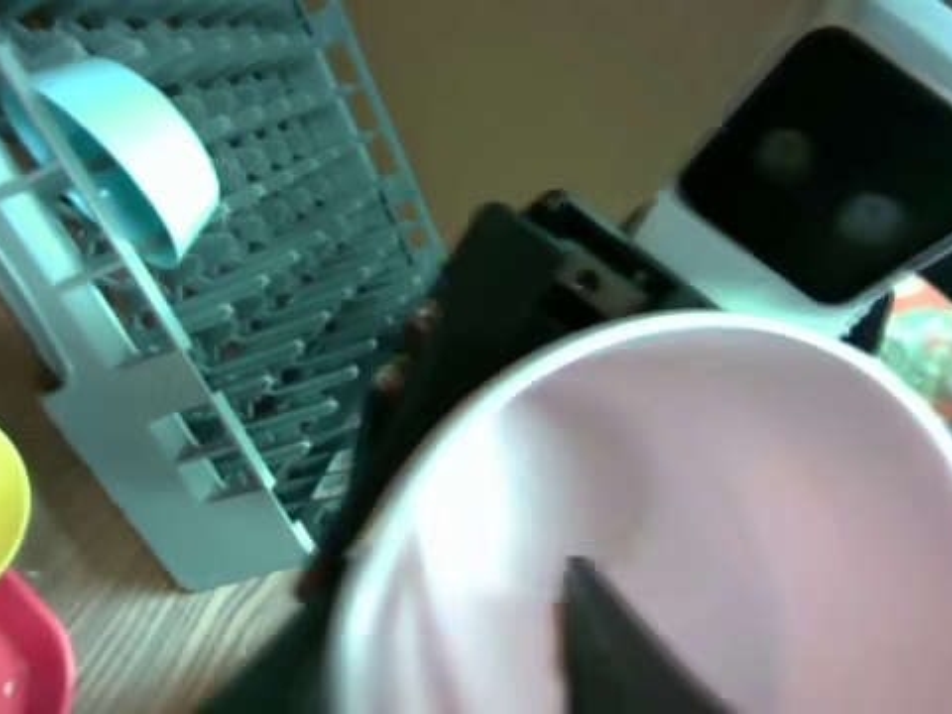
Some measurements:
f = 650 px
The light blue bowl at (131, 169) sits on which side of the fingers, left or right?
Left.
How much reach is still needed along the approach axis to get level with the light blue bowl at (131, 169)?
23.9 cm.
